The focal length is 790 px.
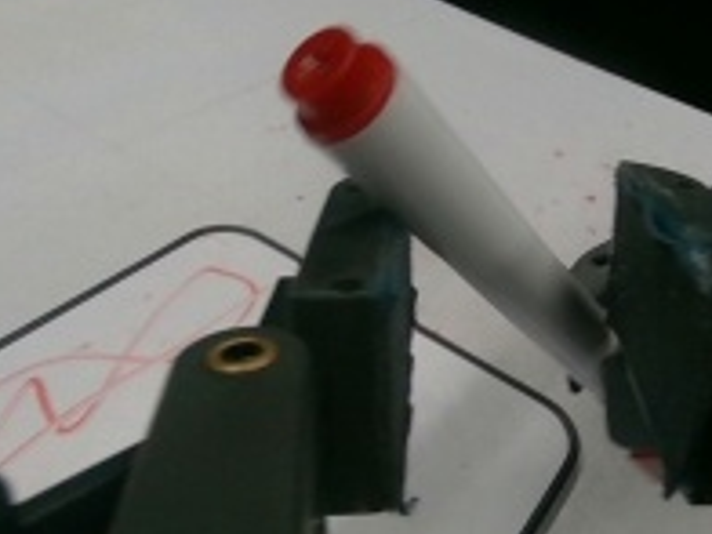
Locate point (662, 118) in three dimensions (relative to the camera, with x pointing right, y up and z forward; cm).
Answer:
(18.6, 9.1, 46.0)

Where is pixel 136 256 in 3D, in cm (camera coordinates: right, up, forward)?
(-7.7, 0.4, 29.7)

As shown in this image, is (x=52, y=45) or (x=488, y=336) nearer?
(x=488, y=336)

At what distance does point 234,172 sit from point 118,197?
0.161ft

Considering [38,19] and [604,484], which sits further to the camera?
[38,19]

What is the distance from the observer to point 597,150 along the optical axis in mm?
413

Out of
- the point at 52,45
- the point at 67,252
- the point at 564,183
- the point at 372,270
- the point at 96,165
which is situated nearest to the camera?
the point at 372,270

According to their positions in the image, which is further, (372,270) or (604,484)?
(604,484)

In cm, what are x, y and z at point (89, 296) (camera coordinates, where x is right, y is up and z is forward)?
(-8.6, -1.0, 27.3)

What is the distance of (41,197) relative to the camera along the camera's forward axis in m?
0.315

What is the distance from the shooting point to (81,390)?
0.242m

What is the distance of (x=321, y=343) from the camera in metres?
0.079

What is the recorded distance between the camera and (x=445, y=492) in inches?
8.98

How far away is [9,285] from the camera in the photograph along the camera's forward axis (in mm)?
277

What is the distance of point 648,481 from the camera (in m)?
0.241

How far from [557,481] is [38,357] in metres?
0.161

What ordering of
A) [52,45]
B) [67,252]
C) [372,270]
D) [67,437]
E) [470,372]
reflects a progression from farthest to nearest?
[52,45], [67,252], [470,372], [67,437], [372,270]

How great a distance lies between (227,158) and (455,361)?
145 millimetres

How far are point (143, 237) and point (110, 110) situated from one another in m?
0.092

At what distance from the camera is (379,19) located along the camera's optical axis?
0.500 metres

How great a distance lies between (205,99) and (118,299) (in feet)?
0.481

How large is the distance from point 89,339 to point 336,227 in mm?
185

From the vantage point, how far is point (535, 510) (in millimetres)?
226
